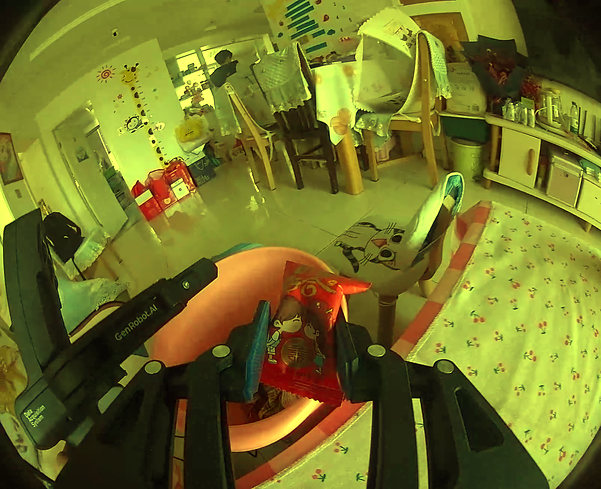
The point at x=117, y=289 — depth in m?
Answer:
0.580 m
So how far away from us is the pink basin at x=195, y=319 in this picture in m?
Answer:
0.269 m
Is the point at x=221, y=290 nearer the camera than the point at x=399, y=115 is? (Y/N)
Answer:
Y
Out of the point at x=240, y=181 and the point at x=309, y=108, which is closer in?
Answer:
the point at x=309, y=108
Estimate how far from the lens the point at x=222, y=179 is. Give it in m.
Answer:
2.604 m
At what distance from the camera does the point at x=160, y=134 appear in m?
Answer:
2.336 m
